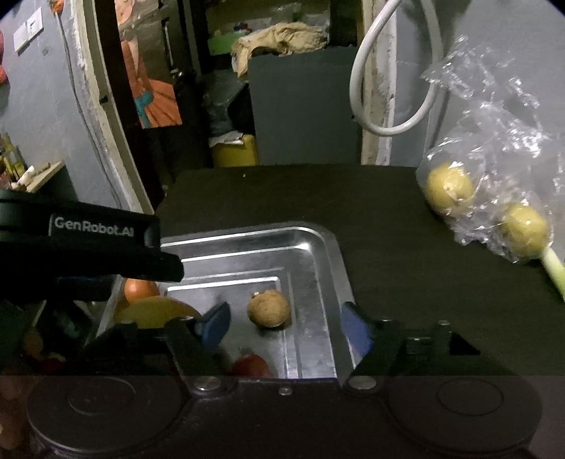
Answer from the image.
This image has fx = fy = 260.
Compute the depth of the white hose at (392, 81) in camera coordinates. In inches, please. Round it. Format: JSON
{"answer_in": 18}

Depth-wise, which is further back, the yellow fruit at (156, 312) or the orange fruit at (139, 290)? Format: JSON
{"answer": "orange fruit"}

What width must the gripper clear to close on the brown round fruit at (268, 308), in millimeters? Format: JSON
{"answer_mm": 31}

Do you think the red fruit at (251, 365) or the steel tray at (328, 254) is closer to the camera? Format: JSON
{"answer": "red fruit"}

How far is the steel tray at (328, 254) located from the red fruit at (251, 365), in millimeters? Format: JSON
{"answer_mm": 108}

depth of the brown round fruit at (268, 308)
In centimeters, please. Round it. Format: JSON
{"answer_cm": 18}

